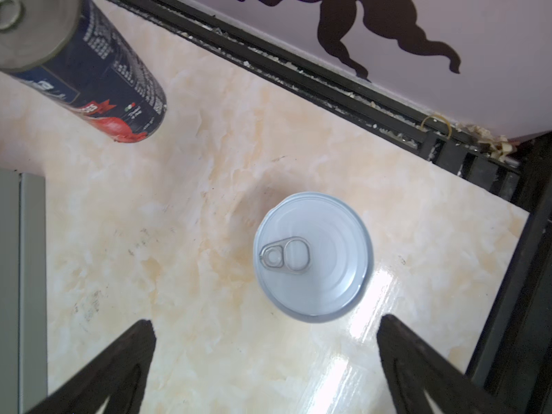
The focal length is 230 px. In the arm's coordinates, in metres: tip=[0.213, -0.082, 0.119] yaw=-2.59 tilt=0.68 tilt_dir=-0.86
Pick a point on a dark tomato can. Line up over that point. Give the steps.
Dark tomato can: pixel (55, 43)
Where the gripper would land: (273, 300)
Offset right in the picture ≈ -0.122 m
Offset up in the picture ≈ 0.141 m
Picture right, in the arm's axes = (cos(yaw), sin(yaw)) = (cos(-2.59), sin(-2.59)) = (-0.852, -0.524)
Picture up, in the arm's axes = (-sin(yaw), cos(yaw)) = (0.524, -0.852)
Move = offset right × picture right + offset up × picture up = -0.122 × (-0.852, -0.524) + 0.141 × (0.524, -0.852) = (0.178, -0.056) m
Goal = tip + move = (0.213, -0.082) + (0.178, -0.056) = (0.391, -0.138) m
Distance to move = √(0.178² + (-0.056)²) = 0.187 m
Lined up before the move (within 0.02 m)? 0.187 ≥ 0.02, so no
